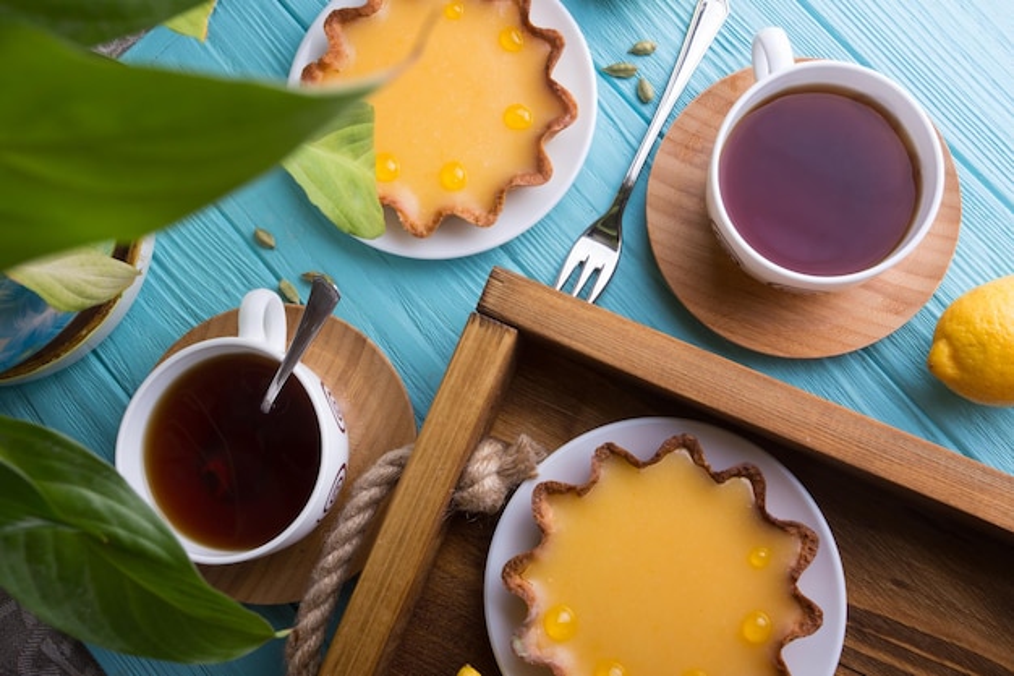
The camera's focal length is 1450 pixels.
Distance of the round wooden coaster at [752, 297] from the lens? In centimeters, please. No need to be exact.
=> Estimated at 60 centimeters.
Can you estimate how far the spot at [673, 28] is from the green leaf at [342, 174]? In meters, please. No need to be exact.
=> About 0.21 meters, straight-line.
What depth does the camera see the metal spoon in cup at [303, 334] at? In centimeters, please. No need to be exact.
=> Approximately 57 centimeters.
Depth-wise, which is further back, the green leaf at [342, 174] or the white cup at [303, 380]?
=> I think the white cup.
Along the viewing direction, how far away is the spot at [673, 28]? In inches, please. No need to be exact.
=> I'd say 25 inches.
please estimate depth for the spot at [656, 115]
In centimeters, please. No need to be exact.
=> That's 62 centimeters.
